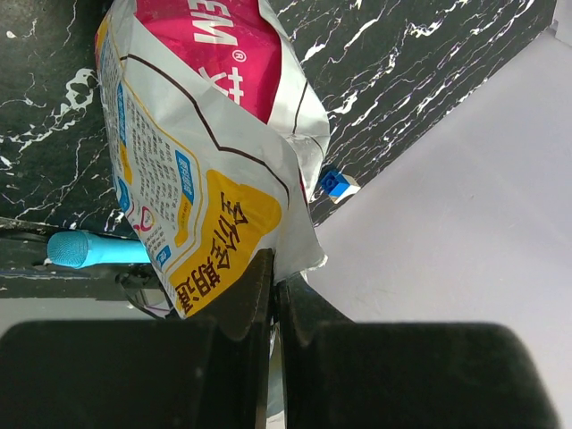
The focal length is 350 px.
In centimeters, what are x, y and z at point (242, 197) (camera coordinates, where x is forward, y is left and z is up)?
(14.8, 1.5, 0.8)

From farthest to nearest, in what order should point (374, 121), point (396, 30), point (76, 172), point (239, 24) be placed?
point (374, 121) > point (396, 30) > point (76, 172) > point (239, 24)

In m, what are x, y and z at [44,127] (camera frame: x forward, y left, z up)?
(0.325, 0.221, 0.085)

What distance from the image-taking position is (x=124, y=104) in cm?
18.4

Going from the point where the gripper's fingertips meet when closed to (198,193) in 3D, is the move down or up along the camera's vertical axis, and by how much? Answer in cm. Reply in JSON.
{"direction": "up", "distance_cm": 3.0}

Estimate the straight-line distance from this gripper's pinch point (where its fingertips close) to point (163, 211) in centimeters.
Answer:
8.6

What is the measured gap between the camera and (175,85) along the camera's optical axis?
153 millimetres

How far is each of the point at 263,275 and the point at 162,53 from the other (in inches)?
4.40

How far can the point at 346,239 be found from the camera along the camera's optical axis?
0.778m

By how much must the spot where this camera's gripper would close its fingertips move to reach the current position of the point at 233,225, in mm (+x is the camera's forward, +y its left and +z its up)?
(9, 19, 14)

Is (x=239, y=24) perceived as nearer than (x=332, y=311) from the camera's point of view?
No

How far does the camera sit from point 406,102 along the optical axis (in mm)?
585

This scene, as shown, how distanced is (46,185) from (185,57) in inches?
11.55

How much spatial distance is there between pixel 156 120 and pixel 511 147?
0.696 m

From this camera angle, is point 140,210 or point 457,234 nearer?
point 140,210

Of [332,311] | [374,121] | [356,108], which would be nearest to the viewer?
[332,311]

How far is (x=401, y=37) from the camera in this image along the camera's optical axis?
1.517 ft

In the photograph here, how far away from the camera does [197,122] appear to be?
0.494ft

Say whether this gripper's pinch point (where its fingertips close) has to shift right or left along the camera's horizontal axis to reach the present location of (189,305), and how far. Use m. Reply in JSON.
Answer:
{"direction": "left", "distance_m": 0.049}

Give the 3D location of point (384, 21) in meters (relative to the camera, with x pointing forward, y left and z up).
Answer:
(0.428, -0.130, 0.241)

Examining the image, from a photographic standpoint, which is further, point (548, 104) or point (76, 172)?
point (548, 104)

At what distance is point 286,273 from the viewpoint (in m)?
0.113

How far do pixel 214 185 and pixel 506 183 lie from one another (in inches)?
26.10

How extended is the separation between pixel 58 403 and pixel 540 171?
77.1cm

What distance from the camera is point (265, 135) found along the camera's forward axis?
0.134 m

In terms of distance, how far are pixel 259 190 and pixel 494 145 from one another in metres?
0.682

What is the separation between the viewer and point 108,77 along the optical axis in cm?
20.3
